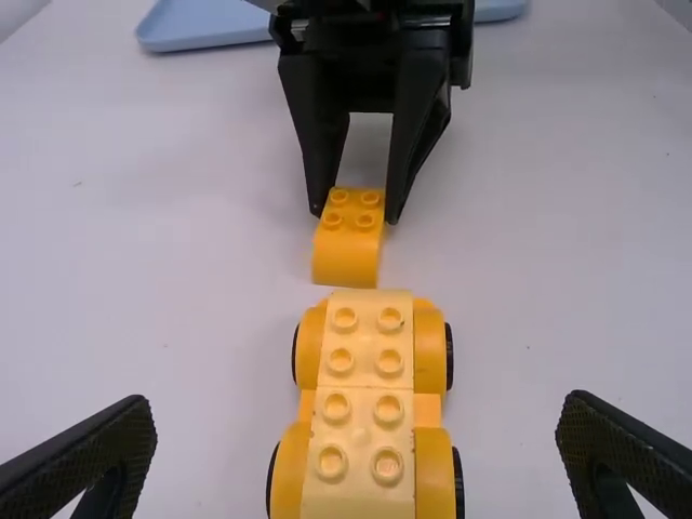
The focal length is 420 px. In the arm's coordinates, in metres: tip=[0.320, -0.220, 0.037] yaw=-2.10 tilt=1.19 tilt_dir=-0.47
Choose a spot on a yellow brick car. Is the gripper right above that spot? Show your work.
Yellow brick car: at (366, 453)
Where the gripper would land: (376, 462)
Gap right in the picture ≈ -0.004 m
Gap up in the picture ≈ 0.002 m
Picture right, in the arm's axes = (cos(yaw), sin(yaw)) = (cos(-2.10), sin(-2.10)) = (-0.505, -0.863)
Picture up, in the arm's axes = (-sin(yaw), cos(yaw)) = (0.863, -0.505)
Move = gap right × picture right + gap up × picture up = -0.004 × (-0.505, -0.863) + 0.002 × (0.863, -0.505) = (0.004, 0.002) m
Goal = tip + move = (0.320, -0.220) + (0.004, 0.002) = (0.324, -0.218) m
Distance to move = √(0.004² + 0.002²) = 0.004 m
Lined up (within 0.02 m)? 0.004 < 0.02, so yes
